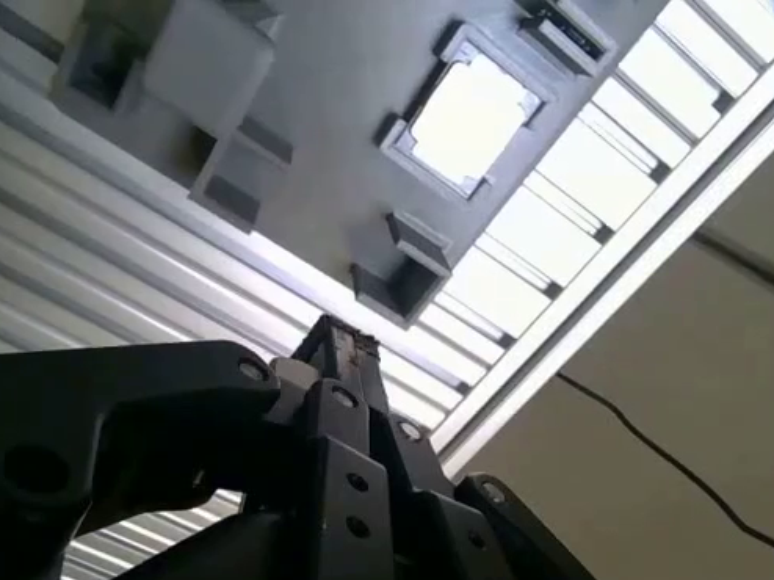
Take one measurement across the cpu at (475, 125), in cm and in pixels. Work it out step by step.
Physical size ~ 4.3 cm
Edge pixels: (433, 94), (504, 148)
Size in the image = sqrt((504 - 433)**2 + (148 - 94)**2) = 89 px
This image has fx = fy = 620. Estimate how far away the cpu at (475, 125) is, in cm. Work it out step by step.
Distance from the camera = focal length * physical size / size in the image = 620 * 4.3 / 89 = 30.0 cm
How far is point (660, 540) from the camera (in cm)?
156.9
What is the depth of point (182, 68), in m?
0.162
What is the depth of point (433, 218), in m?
0.324
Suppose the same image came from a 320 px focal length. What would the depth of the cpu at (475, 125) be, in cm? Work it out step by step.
Distance from the camera = focal length * physical size / size in the image = 320 * 4.3 / 89 = 15.5 cm
